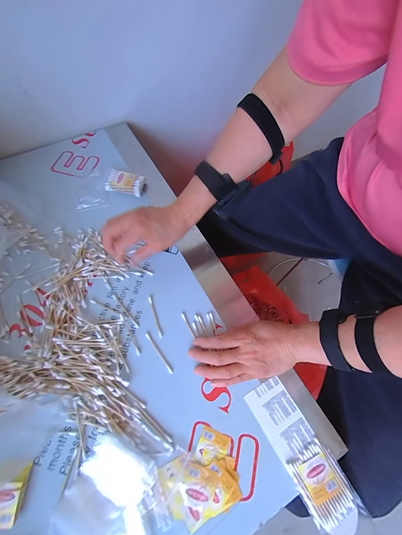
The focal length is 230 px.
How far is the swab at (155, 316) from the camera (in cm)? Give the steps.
Opposite edges: (149, 295), (162, 337)
Actual size ≈ 7.3 cm
Size in pixels = √((162 − 149)² + (337 − 295)²) = 44 px
Distance = focal length × actual size / size in pixels = 230 × 7.3 / 44 = 38.2 cm
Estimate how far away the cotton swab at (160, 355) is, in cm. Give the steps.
Opposite edges: (146, 332), (172, 373)
Actual size ≈ 7.6 cm
Size in pixels = √((172 − 146)² + (373 − 332)²) = 49 px
Distance = focal length × actual size / size in pixels = 230 × 7.6 / 49 = 35.7 cm
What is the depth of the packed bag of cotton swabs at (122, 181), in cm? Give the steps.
Opposite edges: (106, 179), (145, 187)
Actual size ≈ 8.3 cm
Size in pixels = √((145 − 106)² + (187 − 179)²) = 40 px
Distance = focal length × actual size / size in pixels = 230 × 8.3 / 40 = 47.7 cm
